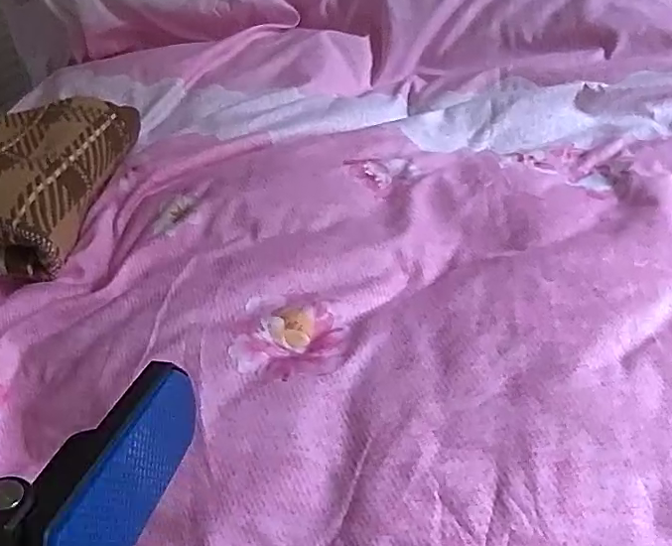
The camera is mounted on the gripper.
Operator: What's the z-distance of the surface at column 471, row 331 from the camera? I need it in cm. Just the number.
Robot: 36.7
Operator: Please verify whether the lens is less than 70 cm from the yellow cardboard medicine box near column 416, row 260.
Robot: no yellow cardboard medicine box in view
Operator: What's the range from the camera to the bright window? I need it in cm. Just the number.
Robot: bright window not visible
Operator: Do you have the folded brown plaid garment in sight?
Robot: yes
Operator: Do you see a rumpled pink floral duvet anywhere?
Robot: yes
